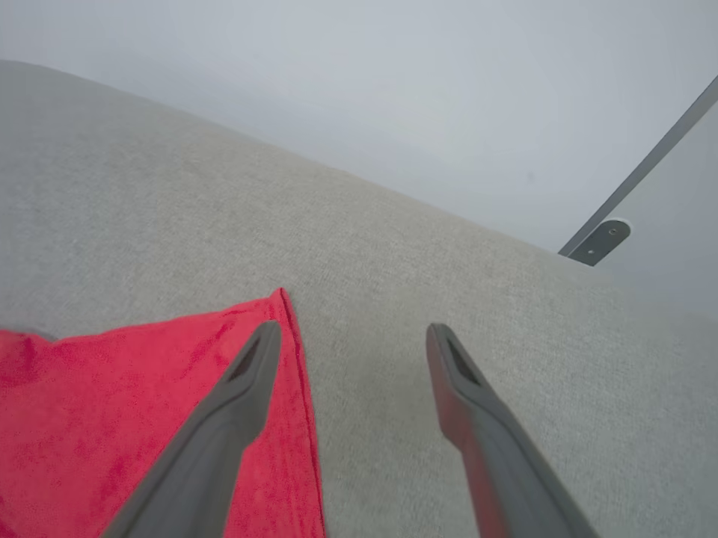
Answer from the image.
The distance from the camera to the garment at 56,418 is 225 mm.
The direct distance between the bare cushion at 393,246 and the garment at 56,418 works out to 280 mm.
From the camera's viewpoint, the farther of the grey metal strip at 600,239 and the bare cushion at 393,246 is the grey metal strip.
